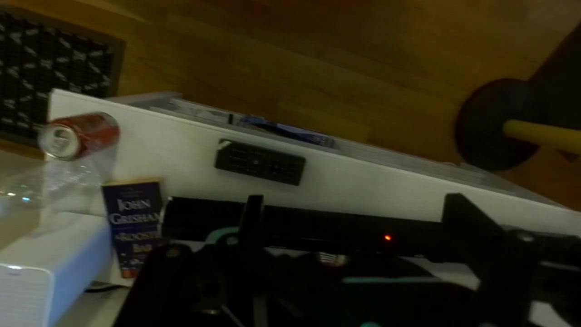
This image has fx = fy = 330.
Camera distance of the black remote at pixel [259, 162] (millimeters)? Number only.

611

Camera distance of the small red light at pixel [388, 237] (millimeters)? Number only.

590

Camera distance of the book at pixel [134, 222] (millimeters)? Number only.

622

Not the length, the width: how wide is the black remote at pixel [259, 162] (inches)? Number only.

2.2

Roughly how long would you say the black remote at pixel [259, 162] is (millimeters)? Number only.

161

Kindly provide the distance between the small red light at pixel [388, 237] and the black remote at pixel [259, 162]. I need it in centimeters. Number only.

26.6

